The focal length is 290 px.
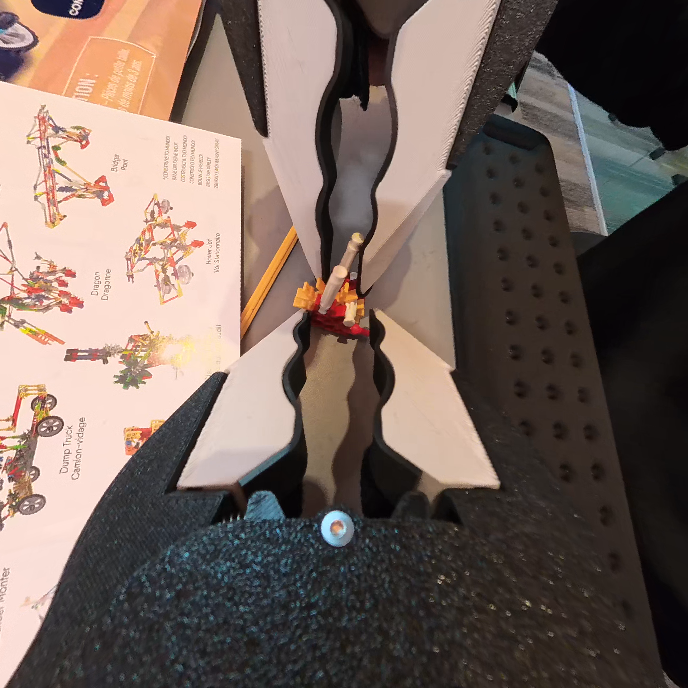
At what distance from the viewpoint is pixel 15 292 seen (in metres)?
0.112

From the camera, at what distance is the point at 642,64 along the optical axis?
0.204m

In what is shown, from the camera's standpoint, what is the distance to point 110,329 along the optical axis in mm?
118

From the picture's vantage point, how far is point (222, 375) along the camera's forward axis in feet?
0.301

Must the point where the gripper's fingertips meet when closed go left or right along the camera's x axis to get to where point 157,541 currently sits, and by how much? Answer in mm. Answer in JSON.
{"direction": "left", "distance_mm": 34}

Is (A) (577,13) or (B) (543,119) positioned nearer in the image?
(A) (577,13)

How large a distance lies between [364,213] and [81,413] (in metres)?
0.177

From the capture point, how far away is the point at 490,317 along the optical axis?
17.4cm

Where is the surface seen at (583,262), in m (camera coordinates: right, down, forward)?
(0.219, -0.075, 0.264)

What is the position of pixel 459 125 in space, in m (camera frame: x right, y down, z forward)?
(0.036, -0.068, 0.090)

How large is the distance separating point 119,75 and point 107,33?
30mm

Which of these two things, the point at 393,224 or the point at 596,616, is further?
the point at 393,224

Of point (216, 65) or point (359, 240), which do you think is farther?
point (216, 65)

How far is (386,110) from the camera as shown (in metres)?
0.219

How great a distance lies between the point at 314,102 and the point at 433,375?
0.098 metres

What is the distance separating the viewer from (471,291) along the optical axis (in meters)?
0.181

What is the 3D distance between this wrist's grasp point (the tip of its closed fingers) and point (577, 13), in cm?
26.3

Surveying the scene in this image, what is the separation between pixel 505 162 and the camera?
0.214m

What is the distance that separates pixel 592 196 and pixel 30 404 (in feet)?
7.696

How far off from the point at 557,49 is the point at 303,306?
27.9cm

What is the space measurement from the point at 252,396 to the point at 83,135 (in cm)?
15.3

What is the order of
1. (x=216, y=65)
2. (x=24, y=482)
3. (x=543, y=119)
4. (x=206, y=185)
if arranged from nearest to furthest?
(x=24, y=482) → (x=206, y=185) → (x=216, y=65) → (x=543, y=119)

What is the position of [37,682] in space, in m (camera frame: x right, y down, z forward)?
(-0.041, 0.046, 0.039)

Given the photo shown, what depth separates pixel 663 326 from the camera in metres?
0.192

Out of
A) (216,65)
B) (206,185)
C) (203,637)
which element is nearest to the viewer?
(203,637)

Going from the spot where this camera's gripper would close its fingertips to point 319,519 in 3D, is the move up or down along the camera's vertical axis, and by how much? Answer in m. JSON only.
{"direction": "down", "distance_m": 0.048}

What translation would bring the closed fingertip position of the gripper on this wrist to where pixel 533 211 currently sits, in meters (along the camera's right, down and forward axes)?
(0.137, -0.080, 0.057)
